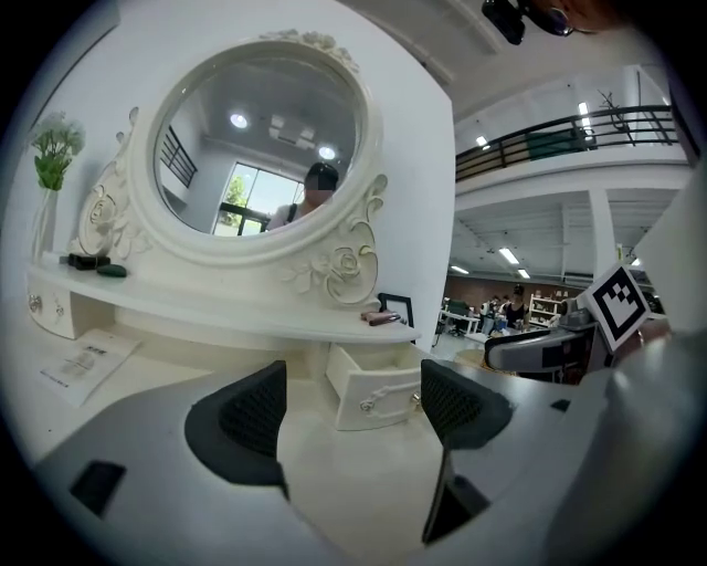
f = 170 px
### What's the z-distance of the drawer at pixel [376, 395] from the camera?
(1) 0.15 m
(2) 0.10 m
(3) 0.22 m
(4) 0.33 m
(1)

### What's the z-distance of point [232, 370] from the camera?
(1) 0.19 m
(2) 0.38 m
(1)

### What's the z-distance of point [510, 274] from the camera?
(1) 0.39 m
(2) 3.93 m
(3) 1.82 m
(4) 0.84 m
(2)

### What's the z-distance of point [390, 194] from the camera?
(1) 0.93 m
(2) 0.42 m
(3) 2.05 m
(2)

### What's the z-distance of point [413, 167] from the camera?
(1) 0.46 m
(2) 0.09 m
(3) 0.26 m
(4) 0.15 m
(1)

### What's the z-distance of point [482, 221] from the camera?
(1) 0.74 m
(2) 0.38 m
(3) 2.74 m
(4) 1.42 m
(3)

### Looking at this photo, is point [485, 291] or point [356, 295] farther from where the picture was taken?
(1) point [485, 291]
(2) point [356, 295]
(1)

